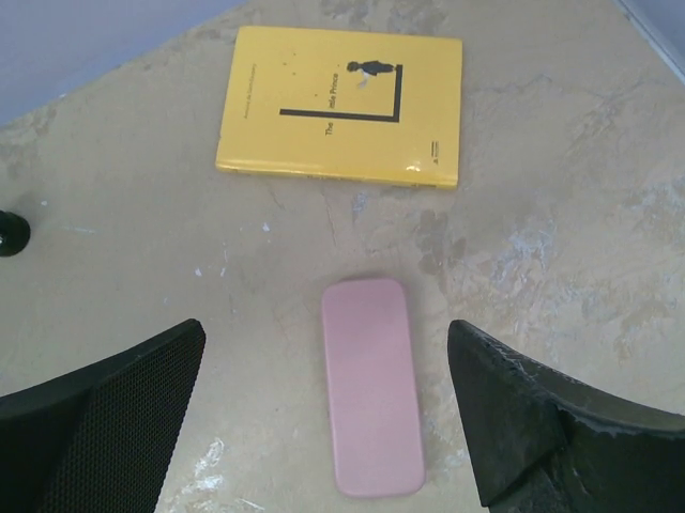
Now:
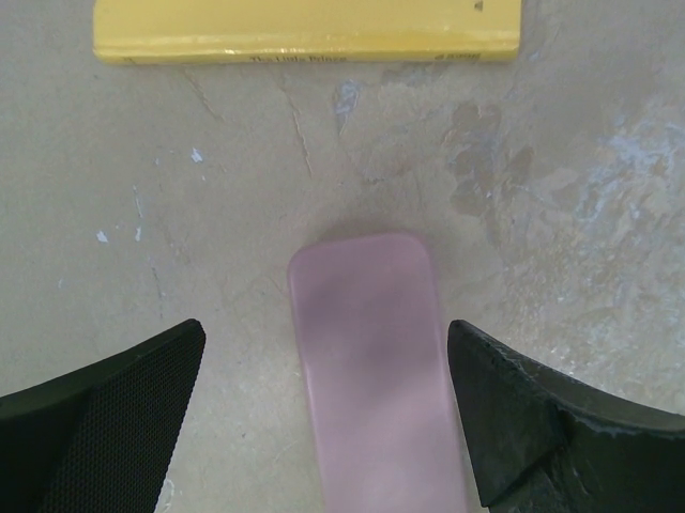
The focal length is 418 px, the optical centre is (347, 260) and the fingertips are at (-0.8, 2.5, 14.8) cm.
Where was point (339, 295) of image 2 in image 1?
[351, 314]
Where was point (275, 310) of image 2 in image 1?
[306, 325]
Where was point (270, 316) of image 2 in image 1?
[302, 329]
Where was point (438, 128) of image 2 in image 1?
[412, 223]
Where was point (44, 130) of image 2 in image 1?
[171, 205]
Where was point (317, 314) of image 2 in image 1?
[337, 326]
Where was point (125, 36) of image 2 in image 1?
[235, 158]
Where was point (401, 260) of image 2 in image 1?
[390, 296]
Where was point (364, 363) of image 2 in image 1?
[364, 357]
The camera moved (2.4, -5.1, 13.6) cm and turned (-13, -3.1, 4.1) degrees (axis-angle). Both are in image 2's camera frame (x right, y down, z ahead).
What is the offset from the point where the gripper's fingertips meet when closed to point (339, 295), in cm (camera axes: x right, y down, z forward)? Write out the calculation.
Same point in image 1: (351, 314)
Lens distortion: small
Corrected for the turn = (351, 314) rotated by (13, 3.1, -4.1) degrees = (374, 218)
Parallax in y = 218 - 295 = -77 px
Pixels from centre = 218 - 260 = -42 px
Depth = (focal length · move down - pixels from centre · move ahead) / parallax = (418 · (-5.1) - (-42) · 13.6) / (-77) = (-2131.8 - (-571.2)) / (-77) = -1560.6 / (-77) = 20.3 cm
Right of the camera = (x - centre x) · depth / focal length = (339 - 347) · 20.3 / 418 = -0.4 cm
Down from the camera = (y - centre y) · depth / focal length = (295 - 260) · 20.3 / 418 = 1.7 cm
Offset = (right, down, depth) - fingertips = (-0.4, 1.7, 20.3) - (-0.8, 2.5, 14.8) = (0.4, -0.8, 5.5) cm
Between the fingers? no
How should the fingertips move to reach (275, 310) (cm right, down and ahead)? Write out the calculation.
Same point in image 1: (306, 325)
Lens distortion: small
Corrected for the turn = (306, 325) rotated by (13, 3.1, -4.1) degrees = (330, 232)
Parallax in y = 232 - 310 = -78 px
Pixels from centre = 232 - 260 = -28 px
Depth = (focal length · move down - pixels from centre · move ahead) / parallax = (418 · (-5.1) - (-28) · 13.6) / (-78) = (-2131.8 - (-380.8)) / (-78) = -1751 / (-78) = 22.4 cm
Right of the camera = (x - centre x) · depth / focal length = (275 - 347) · 22.4 / 418 = -3.9 cm
Down from the camera = (y - centre y) · depth / focal length = (310 - 260) · 22.4 / 418 = 2.7 cm
Offset = (right, down, depth) - fingertips = (-3.9, 2.7, 22.4) - (-0.8, 2.5, 14.8) = (-3.1, 0.2, 7.6) cm
Between the fingers? no
